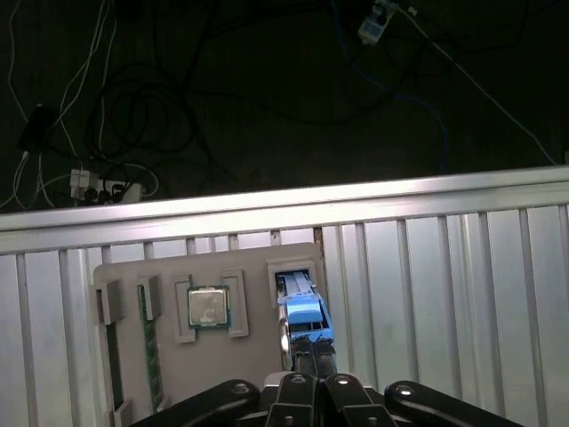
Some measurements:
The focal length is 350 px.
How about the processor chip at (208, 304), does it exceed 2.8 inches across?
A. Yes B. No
B. No

